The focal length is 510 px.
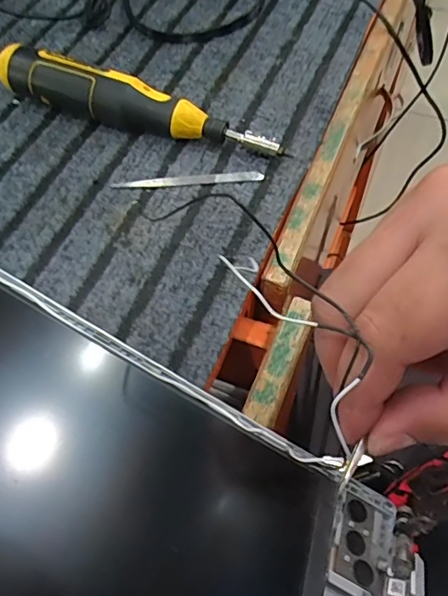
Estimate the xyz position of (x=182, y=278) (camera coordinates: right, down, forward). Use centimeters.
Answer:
(-2.5, -1.2, 30.7)

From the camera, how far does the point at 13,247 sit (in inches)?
12.64

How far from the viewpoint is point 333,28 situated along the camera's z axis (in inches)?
17.50

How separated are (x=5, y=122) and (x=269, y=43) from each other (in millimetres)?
224

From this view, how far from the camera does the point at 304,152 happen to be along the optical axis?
0.364 m

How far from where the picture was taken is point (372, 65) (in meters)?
0.419

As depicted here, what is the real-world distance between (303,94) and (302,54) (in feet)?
0.169

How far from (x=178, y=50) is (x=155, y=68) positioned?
28 mm

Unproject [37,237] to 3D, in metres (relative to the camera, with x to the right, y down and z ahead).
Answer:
(-0.119, -0.039, 0.326)

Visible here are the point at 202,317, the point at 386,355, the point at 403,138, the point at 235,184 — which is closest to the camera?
the point at 386,355

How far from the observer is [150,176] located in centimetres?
35.4

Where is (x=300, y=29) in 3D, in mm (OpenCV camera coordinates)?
(66, -231, 445)

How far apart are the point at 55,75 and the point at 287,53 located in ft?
0.616

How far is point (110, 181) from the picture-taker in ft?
1.155

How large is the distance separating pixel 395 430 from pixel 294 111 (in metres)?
0.281

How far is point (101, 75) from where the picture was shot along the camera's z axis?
35.8cm

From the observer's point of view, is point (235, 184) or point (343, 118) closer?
point (235, 184)

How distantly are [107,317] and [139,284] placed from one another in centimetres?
2.8

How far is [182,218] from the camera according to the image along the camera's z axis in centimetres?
33.4

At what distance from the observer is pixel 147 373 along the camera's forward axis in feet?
0.569

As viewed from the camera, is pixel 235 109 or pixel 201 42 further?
pixel 201 42

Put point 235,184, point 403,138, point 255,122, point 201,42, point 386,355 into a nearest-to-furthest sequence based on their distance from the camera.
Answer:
point 386,355
point 235,184
point 255,122
point 201,42
point 403,138
